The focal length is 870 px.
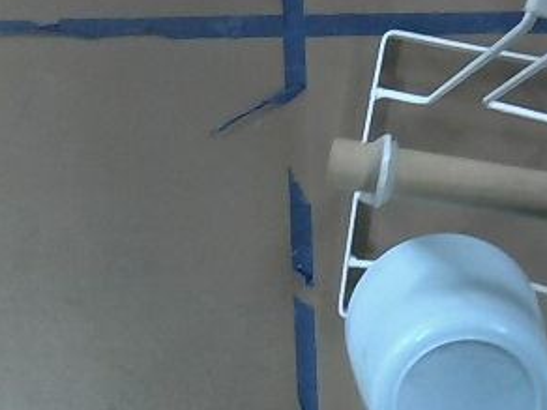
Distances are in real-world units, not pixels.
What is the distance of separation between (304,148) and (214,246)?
6.2cm

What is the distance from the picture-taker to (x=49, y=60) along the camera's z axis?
0.42 metres

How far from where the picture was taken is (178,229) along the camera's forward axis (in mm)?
417

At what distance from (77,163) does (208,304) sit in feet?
0.29

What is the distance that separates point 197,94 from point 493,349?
8.53 inches

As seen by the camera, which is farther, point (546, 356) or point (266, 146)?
point (266, 146)

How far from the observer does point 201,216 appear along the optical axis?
41.6cm

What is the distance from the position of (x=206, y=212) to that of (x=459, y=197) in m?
0.20

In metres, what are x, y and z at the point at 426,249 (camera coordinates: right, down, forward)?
(0.054, 0.016, 0.305)

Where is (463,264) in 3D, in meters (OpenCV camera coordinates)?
(0.064, 0.020, 0.286)

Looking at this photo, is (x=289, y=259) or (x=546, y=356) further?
(x=289, y=259)

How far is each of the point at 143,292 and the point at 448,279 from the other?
18.8cm

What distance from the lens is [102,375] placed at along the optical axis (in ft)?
1.39

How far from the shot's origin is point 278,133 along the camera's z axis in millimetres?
412

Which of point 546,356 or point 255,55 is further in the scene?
point 255,55

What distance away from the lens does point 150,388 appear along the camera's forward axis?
0.42 meters

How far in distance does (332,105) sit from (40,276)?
0.16m

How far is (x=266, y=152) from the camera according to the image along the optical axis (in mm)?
412

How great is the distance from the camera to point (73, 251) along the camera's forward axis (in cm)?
42.2

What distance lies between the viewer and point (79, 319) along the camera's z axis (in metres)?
0.42

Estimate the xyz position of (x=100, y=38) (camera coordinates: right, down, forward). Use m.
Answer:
(-0.078, -0.075, 0.418)
